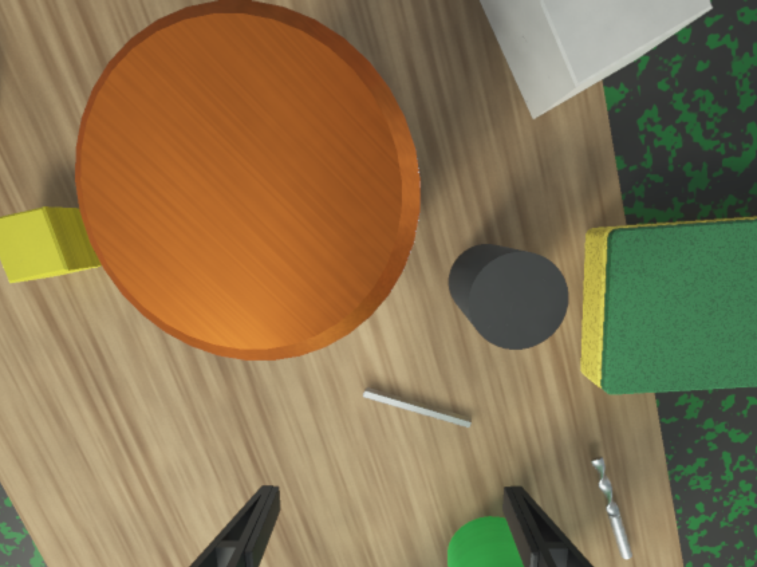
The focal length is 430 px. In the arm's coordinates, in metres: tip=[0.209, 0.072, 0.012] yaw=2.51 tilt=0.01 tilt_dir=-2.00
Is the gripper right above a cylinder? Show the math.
Cylinder: at (509, 295)
Spot straight below the gripper: (392, 377)
Gap right in the picture ≈ 0.041 m
Gap up in the picture ≈ 0.051 m
Picture right, in the arm's axes = (cos(yaw), sin(yaw)) = (cos(2.51), sin(2.51)) = (-0.807, 0.590)
Picture up, in the arm's axes = (-sin(yaw), cos(yaw)) = (-0.590, -0.807)
Move = gap right × picture right + gap up × picture up = 0.041 × (-0.807, 0.590) + 0.051 × (-0.590, -0.807) = (-0.063, -0.017) m
Goal = tip + move = (0.209, 0.072) + (-0.063, -0.017) = (0.146, 0.055) m
Distance to move = √((-0.063)² + (-0.017)²) = 0.065 m
Lined up (within 0.02 m)? 0.065 ≥ 0.02, so no
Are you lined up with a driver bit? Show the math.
Driver bit: at (417, 408)
Spot straight below the gripper: (392, 377)
Gap right in the picture ≈ 0.013 m
Gap up in the picture ≈ -0.014 m
Picture right, in the arm's axes = (cos(yaw), sin(yaw)) = (cos(2.51), sin(2.51)) = (-0.807, 0.590)
Picture up, in the arm's axes = (-sin(yaw), cos(yaw)) = (-0.590, -0.807)
Move = gap right × picture right + gap up × picture up = 0.013 × (-0.807, 0.590) + (-0.014) × (-0.590, -0.807) = (-0.002, 0.019) m
Goal = tip + move = (0.209, 0.072) + (-0.002, 0.019) = (0.207, 0.091) m
Distance to move = √((-0.002)² + 0.019²) = 0.019 m
Lined up (within 0.02 m)? 0.019 < 0.02, so yes
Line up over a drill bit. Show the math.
Drill bit: at (612, 511)
Spot straight below the gripper: (392, 377)
Gap right in the picture ≈ 0.116 m
Gap up in the picture ≈ -0.072 m
Picture right, in the arm's axes = (cos(yaw), sin(yaw)) = (cos(2.51), sin(2.51)) = (-0.807, 0.590)
Picture up, in the arm's axes = (-sin(yaw), cos(yaw)) = (-0.590, -0.807)
Move = gap right × picture right + gap up × picture up = 0.116 × (-0.807, 0.590) + (-0.072) × (-0.590, -0.807) = (-0.051, 0.127) m
Goal = tip + move = (0.209, 0.072) + (-0.051, 0.127) = (0.158, 0.199) m
Distance to move = √((-0.051)² + 0.127²) = 0.137 m
Lined up already (within 0.02 m)? 0.137 ≥ 0.02, so no
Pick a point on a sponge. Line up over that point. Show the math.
Sponge: at (732, 300)
Spot straight below the gripper: (392, 377)
Gap right in the picture ≈ 0.140 m
Gap up in the picture ≈ 0.044 m
Picture right, in the arm's axes = (cos(yaw), sin(yaw)) = (cos(2.51), sin(2.51)) = (-0.807, 0.590)
Picture up, in the arm's axes = (-sin(yaw), cos(yaw)) = (-0.590, -0.807)
Move = gap right × picture right + gap up × picture up = 0.140 × (-0.807, 0.590) + 0.044 × (-0.590, -0.807) = (-0.139, 0.047) m
Goal = tip + move = (0.209, 0.072) + (-0.139, 0.047) = (0.070, 0.119) m
Distance to move = √((-0.139)² + 0.047²) = 0.147 m
Lined up already (within 0.02 m)? 0.147 ≥ 0.02, so no
